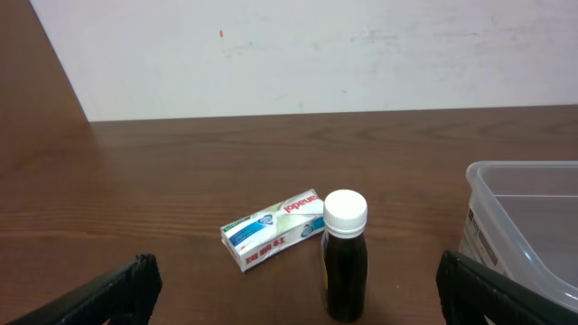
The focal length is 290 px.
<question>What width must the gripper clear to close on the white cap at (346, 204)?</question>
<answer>About 28 mm</answer>
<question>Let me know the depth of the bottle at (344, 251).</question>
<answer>About 202 mm</answer>
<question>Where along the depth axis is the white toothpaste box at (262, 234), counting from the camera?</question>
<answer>About 290 mm</answer>
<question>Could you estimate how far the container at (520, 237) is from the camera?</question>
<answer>About 177 mm</answer>
